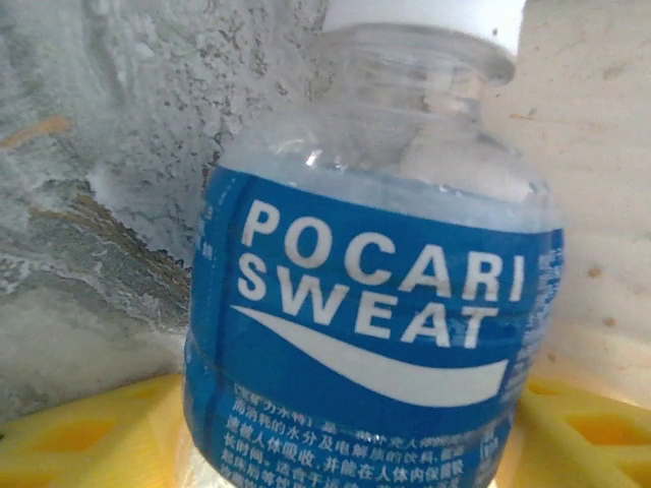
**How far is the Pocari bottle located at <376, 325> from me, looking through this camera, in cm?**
~5.7 centimeters

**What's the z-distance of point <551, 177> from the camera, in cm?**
~9.3 centimeters

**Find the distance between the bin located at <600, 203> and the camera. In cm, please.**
~8.5 centimeters

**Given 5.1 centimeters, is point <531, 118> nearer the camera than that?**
no

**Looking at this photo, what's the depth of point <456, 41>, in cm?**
~7.0 centimeters

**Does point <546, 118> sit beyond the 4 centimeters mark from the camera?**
yes

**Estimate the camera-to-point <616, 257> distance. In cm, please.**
~8.1 centimeters

